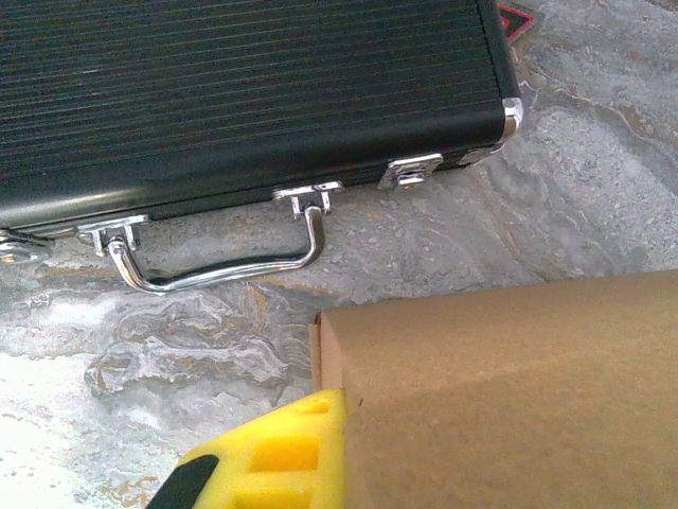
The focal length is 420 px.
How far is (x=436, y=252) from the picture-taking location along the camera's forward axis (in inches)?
9.43

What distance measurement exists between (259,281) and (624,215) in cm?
22.3

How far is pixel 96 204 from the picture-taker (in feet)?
0.563

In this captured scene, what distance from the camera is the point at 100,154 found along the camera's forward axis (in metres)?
0.167

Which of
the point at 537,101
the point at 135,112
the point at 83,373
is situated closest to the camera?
the point at 135,112

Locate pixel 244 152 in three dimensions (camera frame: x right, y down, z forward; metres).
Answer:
(-0.042, -0.043, 0.173)

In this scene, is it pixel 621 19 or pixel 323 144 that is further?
pixel 621 19

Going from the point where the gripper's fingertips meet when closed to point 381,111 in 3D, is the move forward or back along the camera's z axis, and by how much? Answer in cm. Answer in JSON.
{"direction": "forward", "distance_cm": 8.5}

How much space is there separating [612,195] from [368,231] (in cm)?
15.4

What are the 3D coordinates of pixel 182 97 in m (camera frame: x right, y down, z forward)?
(-0.067, -0.066, 0.171)

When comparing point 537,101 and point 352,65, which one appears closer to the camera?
point 352,65

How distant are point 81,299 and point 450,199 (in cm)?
21.2

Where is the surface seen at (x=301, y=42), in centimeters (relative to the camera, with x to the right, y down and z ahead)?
(-1.8, -9.1, 17.8)

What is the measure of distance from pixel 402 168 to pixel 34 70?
0.160m

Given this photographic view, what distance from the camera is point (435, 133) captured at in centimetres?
18.1

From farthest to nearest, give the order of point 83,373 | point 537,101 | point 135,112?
point 537,101 → point 83,373 → point 135,112

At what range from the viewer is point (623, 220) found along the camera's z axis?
9.90 inches

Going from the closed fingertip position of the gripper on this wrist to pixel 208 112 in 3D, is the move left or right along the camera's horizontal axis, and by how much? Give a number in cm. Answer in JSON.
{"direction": "left", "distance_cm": 5.8}

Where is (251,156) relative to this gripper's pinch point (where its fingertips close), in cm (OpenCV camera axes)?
(-4.0, -7.6, 8.1)

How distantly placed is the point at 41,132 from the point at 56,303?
0.098 m

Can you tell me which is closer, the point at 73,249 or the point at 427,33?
the point at 427,33

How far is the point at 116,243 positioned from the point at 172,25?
0.100 m

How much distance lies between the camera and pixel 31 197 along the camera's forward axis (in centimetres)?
16.5

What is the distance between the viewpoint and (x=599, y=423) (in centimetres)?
6.5

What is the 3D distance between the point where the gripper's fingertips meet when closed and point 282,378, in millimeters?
140

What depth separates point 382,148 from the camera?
7.17 inches

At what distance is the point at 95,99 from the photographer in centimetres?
16.8
